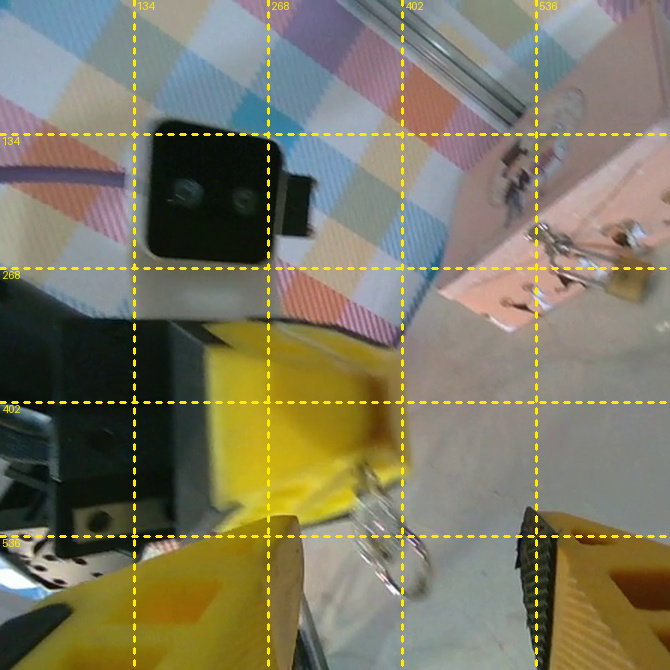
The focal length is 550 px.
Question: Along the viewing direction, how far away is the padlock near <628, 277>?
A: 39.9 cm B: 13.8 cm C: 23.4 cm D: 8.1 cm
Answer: A: 39.9 cm

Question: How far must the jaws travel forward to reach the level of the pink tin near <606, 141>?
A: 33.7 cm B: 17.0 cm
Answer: A: 33.7 cm

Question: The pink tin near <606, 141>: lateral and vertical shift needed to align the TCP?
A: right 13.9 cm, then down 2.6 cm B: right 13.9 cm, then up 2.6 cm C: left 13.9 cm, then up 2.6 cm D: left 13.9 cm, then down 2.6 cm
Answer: B: right 13.9 cm, then up 2.6 cm

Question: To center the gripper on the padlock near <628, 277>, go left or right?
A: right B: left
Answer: A: right

